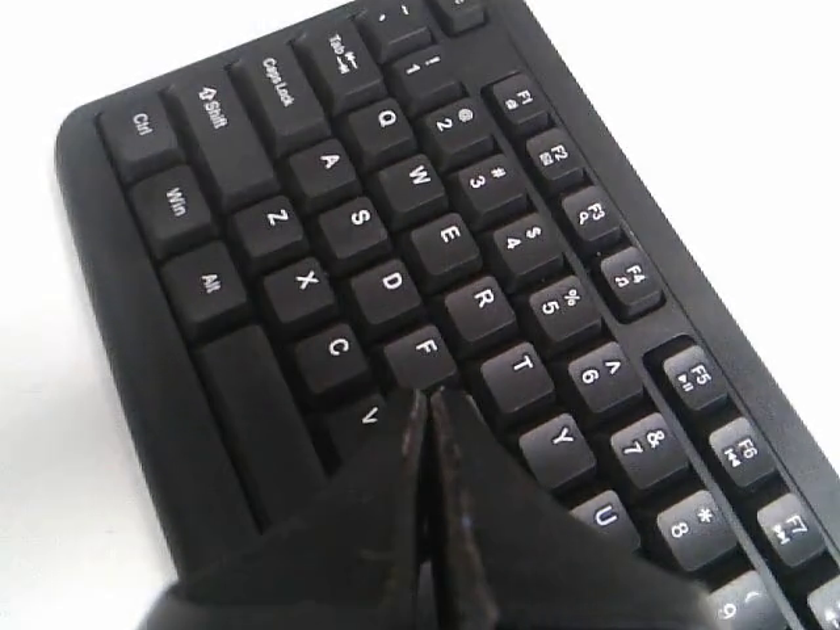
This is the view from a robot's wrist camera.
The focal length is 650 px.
Query: Along the tool's pointing axis, how far past the tip is the keyboard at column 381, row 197?
a) 0.066 m
b) 0.033 m
Result: a
Query: sideways + vertical offset from gripper axis to the keyboard
a) left 0.011 m, down 0.037 m
b) left 0.011 m, up 0.037 m
Result: b
